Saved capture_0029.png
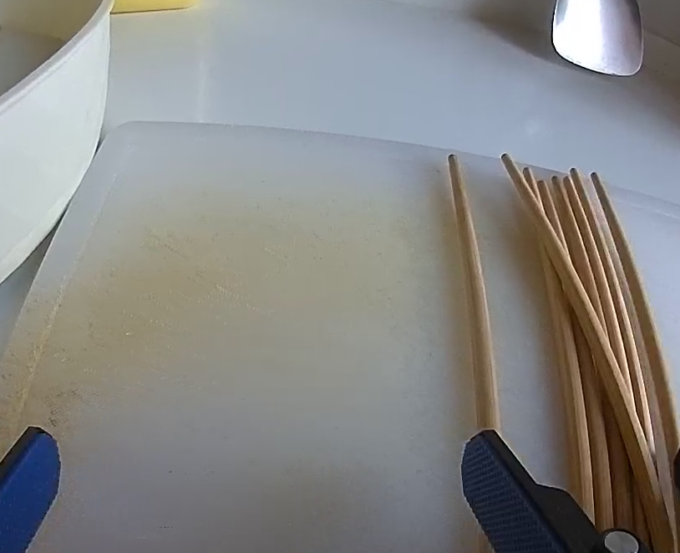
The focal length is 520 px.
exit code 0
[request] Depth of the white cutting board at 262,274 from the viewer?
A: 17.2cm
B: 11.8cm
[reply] A
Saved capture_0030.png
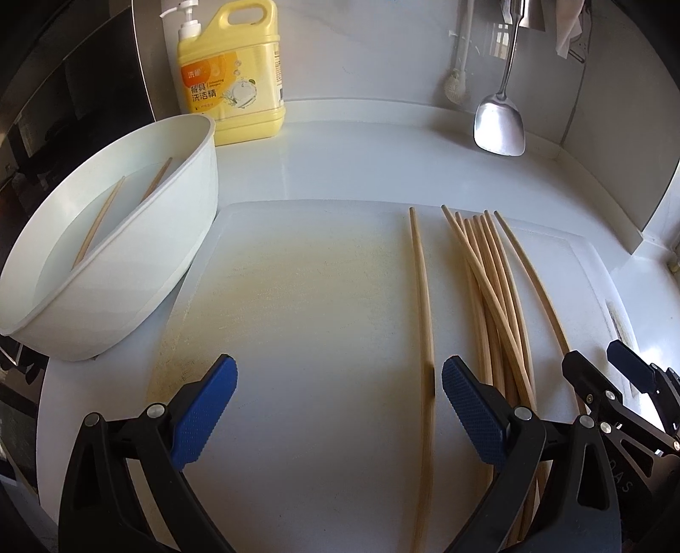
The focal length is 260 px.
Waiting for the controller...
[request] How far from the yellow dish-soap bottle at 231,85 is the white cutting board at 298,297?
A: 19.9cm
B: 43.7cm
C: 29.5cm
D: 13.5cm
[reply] C
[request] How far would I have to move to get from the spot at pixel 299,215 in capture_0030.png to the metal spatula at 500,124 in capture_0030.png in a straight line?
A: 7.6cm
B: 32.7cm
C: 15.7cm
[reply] B
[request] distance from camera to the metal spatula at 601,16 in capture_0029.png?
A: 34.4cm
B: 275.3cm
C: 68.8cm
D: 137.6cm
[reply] A
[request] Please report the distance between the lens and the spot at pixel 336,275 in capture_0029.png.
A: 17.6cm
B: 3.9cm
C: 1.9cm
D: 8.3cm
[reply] A
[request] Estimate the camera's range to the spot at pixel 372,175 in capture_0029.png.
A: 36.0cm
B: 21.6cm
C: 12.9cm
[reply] B
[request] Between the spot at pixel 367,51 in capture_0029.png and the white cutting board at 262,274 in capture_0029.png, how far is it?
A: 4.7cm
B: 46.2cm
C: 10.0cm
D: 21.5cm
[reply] D
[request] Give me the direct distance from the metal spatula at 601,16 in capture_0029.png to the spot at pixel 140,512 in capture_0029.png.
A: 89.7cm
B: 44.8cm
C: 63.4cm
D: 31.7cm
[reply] B
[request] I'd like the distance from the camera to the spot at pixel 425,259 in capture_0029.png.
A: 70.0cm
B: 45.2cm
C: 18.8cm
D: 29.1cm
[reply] C
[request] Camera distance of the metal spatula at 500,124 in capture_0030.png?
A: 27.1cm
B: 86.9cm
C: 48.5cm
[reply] A
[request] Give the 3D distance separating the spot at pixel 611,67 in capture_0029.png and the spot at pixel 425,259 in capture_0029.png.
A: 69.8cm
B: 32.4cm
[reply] B
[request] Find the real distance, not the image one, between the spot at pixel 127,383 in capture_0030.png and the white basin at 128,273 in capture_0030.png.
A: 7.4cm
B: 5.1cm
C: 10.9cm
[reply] A
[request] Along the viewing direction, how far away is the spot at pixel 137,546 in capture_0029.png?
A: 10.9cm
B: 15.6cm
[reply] A
